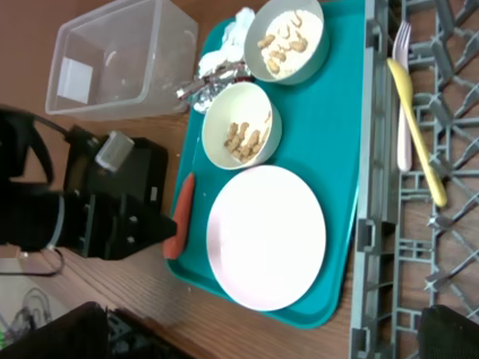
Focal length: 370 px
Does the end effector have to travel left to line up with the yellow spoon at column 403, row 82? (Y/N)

N

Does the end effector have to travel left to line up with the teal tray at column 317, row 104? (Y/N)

N

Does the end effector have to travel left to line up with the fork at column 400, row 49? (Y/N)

N

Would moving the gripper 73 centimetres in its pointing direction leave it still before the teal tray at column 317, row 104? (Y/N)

N

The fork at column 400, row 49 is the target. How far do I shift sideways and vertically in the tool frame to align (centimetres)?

right 14.4 centimetres; up 4.4 centimetres

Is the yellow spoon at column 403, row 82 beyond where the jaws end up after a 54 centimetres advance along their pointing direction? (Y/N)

N

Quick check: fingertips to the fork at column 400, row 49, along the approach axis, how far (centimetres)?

34.6 centimetres

